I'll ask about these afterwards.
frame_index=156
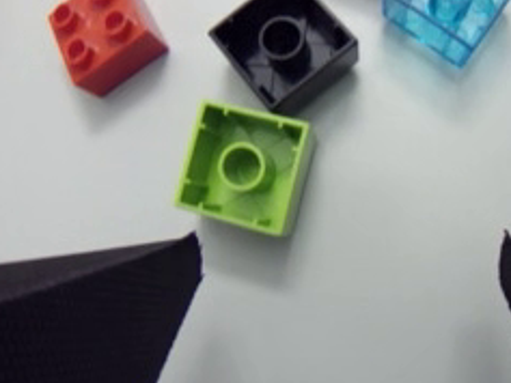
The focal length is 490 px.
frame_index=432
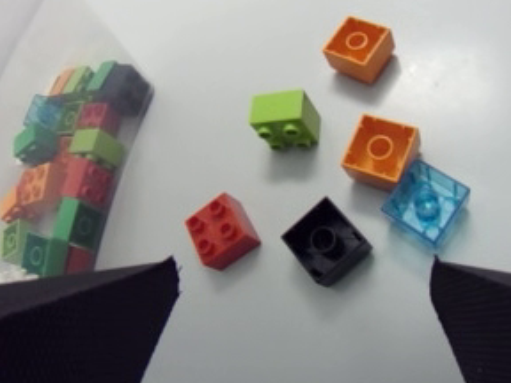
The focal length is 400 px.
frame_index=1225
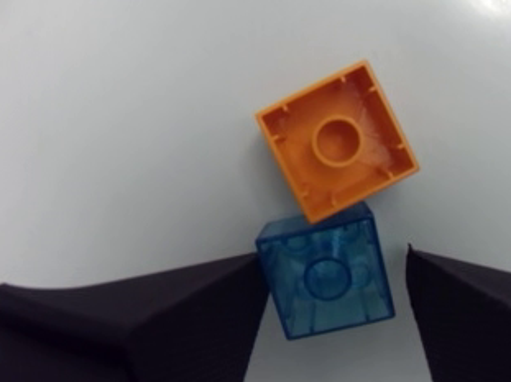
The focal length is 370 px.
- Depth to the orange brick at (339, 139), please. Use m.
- The camera is separated from the orange brick at (339, 139) by 0.095 m.
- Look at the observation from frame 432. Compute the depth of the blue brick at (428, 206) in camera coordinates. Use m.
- In camera coordinates, the blue brick at (428, 206) has a depth of 0.175 m.
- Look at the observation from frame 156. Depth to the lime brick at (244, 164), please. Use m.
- Looking through the camera, the lime brick at (244, 164) is about 0.142 m away.
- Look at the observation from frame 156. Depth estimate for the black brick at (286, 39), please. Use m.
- The range from the camera to the black brick at (286, 39) is 0.142 m.
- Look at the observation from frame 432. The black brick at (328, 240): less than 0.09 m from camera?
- No
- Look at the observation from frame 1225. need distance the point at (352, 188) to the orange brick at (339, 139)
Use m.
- Straight-line distance, the point at (352, 188) to the orange brick at (339, 139): 0.013 m.
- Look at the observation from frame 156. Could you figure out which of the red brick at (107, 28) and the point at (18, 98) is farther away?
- For the red brick at (107, 28) versus the point at (18, 98), the deeper object is the point at (18, 98).
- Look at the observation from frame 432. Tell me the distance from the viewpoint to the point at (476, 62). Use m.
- Measured from the camera, the point at (476, 62) is 0.206 m away.
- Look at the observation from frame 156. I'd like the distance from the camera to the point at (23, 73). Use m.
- From the lens, the point at (23, 73) is about 0.179 m away.
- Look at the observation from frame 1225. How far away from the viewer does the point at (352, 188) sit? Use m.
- The range from the camera to the point at (352, 188) is 0.094 m.
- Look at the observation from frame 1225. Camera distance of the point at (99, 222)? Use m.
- From where the picture was taken, the point at (99, 222) is about 0.132 m away.
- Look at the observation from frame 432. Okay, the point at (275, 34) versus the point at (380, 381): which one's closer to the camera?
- Of the point at (275, 34) and the point at (380, 381), the one in front from the camera's view is the point at (380, 381).
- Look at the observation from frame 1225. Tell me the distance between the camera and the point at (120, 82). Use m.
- The z-distance from the camera to the point at (120, 82) is 0.121 m.
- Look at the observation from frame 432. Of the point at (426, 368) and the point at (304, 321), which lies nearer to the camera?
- Of the point at (426, 368) and the point at (304, 321), the one in front from the camera's view is the point at (426, 368).
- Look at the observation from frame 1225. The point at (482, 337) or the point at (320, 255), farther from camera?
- Depth comparison of the point at (482, 337) and the point at (320, 255): the farther is the point at (320, 255).
